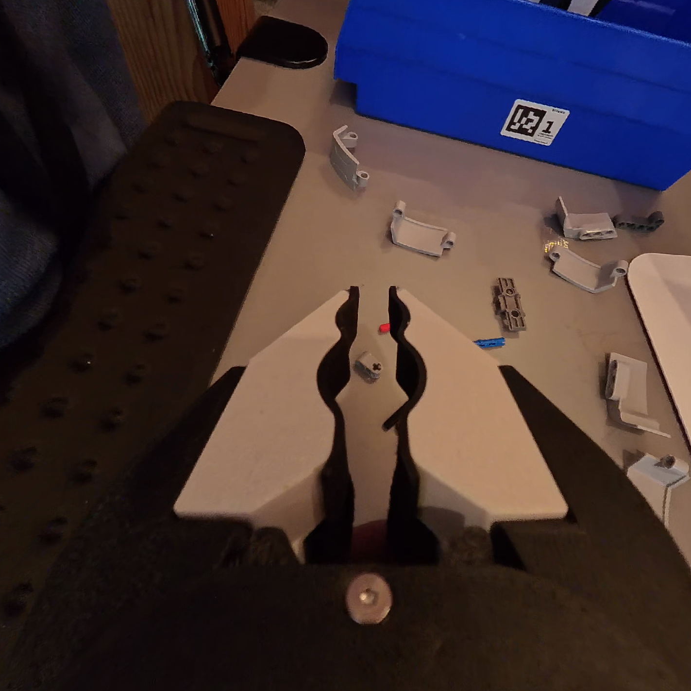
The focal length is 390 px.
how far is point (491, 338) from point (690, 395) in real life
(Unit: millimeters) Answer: 125
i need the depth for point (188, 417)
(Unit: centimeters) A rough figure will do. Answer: 8
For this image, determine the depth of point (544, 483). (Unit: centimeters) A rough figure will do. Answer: 7
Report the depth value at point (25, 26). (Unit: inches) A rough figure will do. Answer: 7
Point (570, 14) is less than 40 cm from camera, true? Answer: yes
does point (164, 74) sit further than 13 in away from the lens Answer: yes
